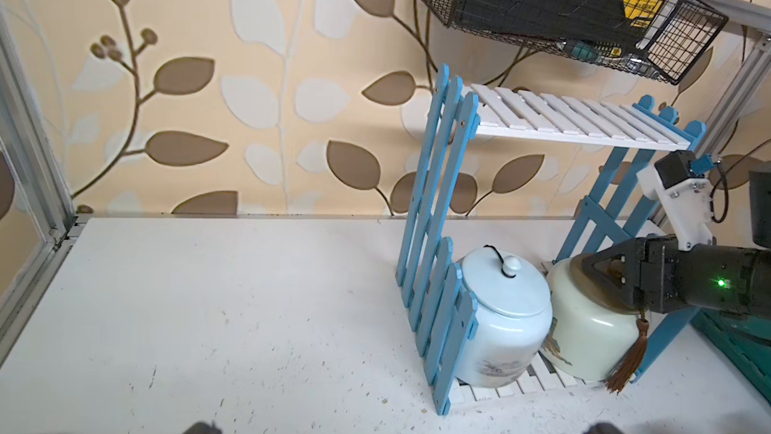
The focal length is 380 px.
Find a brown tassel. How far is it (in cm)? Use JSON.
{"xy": [627, 367], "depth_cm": 43.9}
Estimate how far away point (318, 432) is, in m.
0.376
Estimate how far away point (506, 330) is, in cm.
36.9
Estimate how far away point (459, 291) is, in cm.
36.1
